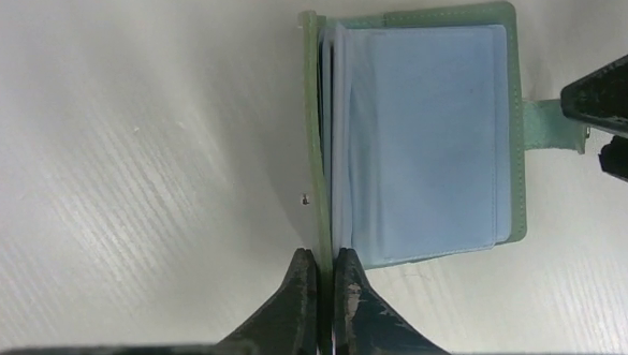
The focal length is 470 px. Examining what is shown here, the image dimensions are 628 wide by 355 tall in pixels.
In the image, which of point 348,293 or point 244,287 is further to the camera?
point 244,287

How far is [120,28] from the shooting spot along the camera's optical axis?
0.170 metres

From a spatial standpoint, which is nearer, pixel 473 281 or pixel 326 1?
pixel 326 1

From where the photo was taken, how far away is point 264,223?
0.189 meters

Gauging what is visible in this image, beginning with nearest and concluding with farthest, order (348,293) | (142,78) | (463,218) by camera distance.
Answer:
(348,293) → (142,78) → (463,218)

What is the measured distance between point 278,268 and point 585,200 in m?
0.149

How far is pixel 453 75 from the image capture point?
18.4 cm

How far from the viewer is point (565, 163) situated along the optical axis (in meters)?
0.211

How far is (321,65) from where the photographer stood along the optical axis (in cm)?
17.9

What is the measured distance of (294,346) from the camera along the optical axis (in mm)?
74

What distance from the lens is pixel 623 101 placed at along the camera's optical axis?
0.134 meters

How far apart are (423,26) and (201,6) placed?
3.39 inches

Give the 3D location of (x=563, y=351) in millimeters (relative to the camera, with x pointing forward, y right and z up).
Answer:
(226, 127, -89)

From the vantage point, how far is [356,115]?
179 mm

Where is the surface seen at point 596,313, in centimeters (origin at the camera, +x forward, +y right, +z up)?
(22.6, 14.5, -7.0)

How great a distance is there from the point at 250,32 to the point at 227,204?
0.217ft

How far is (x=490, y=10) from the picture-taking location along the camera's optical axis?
192 millimetres

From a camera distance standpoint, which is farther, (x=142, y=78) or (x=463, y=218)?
(x=463, y=218)

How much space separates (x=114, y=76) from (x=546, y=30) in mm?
177

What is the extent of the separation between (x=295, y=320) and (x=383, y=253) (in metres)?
0.107

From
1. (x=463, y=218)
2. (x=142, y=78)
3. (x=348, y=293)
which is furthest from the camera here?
(x=463, y=218)

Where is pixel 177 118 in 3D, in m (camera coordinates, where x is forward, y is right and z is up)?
(0.177, -0.051, 0.022)

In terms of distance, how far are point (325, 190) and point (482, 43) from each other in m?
0.086
